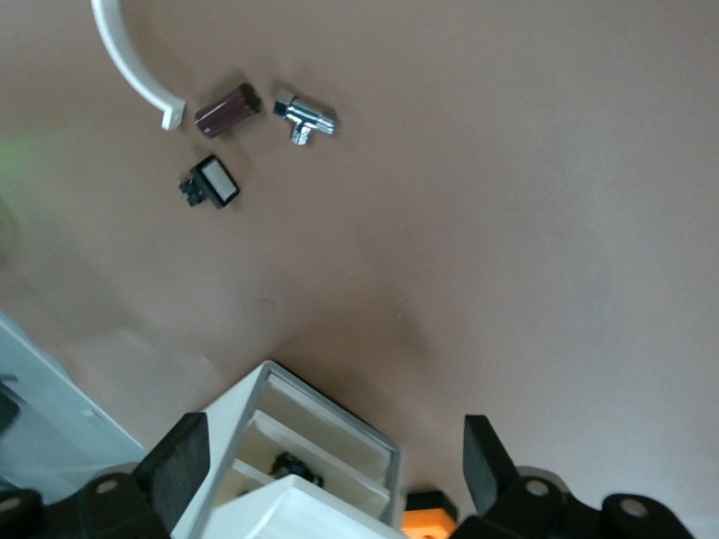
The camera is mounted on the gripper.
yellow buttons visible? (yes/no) No
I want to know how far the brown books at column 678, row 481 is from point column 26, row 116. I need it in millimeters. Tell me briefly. No brown books in view, so I can't say.
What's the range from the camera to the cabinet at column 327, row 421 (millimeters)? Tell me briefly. The camera is 680 mm from the cabinet at column 327, row 421.
